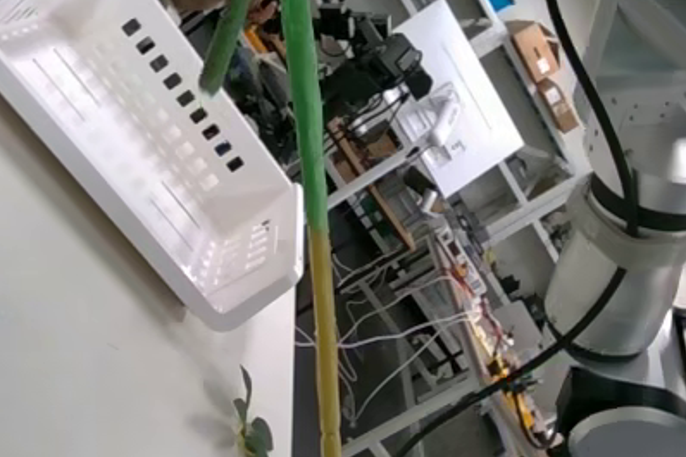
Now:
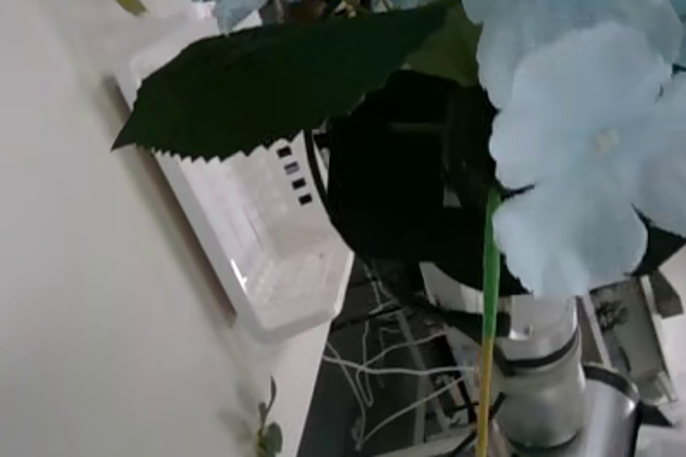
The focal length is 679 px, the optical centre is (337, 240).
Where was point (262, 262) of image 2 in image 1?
[203, 244]
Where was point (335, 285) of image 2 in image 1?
[290, 249]
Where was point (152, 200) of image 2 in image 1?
[49, 192]
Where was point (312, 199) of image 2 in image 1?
[243, 160]
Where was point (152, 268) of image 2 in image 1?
[66, 269]
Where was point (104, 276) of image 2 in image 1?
[0, 288]
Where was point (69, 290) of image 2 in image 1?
out of view
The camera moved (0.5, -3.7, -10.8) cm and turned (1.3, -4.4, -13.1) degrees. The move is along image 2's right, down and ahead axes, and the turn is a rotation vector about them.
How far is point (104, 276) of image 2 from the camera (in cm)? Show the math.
Match in image 1: (0, 288)
Lens distortion: small
With the camera's turn undone = (0, 288) rotated by (-1.3, 4.4, 13.1) degrees = (58, 232)
Parallax in x = 58 - 104 = -46 px
Pixels from centre = 58 - 337 = -279 px
Depth = (focal length × move right - pixels from centre × move ahead) / parallax = (679 × 0.5 - (-279) × (-10.8)) / (-46) = (339.5 - 3013.2) / (-46) = -2673.7 / (-46) = 58.1 cm
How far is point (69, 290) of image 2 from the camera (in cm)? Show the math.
Match in image 1: out of view, so can't triangulate
Estimated depth ≈ 53.1 cm
